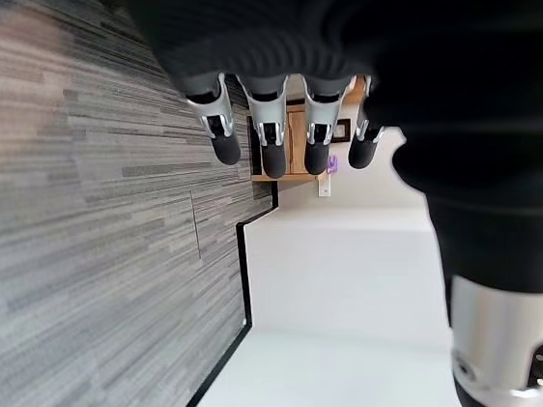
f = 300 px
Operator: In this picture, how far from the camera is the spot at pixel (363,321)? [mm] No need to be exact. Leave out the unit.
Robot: 1347
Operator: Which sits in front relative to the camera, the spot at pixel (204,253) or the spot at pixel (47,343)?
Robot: spot at pixel (47,343)
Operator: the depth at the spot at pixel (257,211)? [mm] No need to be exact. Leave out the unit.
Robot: 1705
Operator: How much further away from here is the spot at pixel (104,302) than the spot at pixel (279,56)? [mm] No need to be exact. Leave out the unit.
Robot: 734
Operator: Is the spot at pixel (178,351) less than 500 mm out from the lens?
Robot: nope
